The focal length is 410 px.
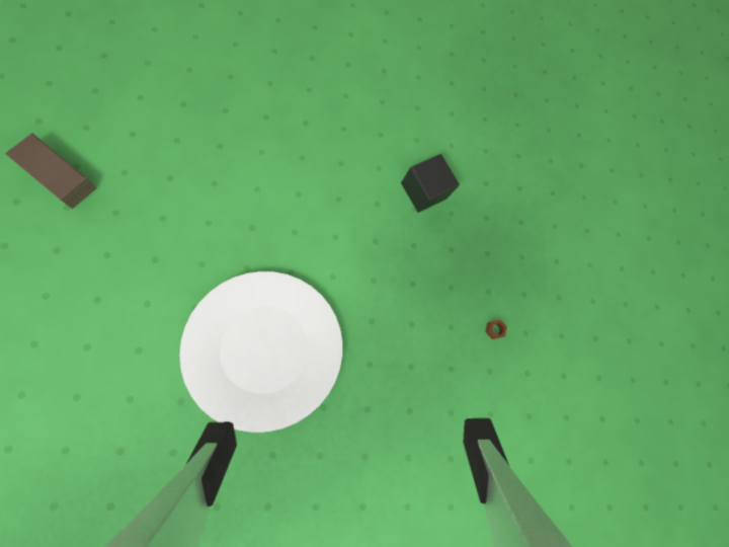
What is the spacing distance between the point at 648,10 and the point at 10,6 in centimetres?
82.5

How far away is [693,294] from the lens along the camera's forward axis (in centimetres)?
51.6

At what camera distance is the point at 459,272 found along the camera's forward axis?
1.522 ft

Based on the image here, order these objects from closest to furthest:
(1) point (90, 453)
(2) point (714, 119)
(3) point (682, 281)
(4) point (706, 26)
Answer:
(1) point (90, 453), (3) point (682, 281), (2) point (714, 119), (4) point (706, 26)

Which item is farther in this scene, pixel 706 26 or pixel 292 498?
pixel 706 26

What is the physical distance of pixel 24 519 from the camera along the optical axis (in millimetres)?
342

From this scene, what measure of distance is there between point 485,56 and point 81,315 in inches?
21.75

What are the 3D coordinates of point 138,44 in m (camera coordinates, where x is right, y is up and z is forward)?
(-0.249, 0.252, 0.456)

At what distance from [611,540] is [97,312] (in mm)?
557

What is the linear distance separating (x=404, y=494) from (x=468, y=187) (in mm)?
338

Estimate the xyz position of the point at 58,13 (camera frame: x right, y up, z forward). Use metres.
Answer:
(-0.330, 0.280, 0.447)

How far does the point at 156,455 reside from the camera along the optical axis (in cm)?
36.9

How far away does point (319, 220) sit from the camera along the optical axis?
1.470 feet

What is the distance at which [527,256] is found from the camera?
19.08 inches

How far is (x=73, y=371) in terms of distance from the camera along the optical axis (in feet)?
1.222

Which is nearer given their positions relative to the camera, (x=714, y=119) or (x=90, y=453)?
(x=90, y=453)

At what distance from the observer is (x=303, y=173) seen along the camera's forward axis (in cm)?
45.7

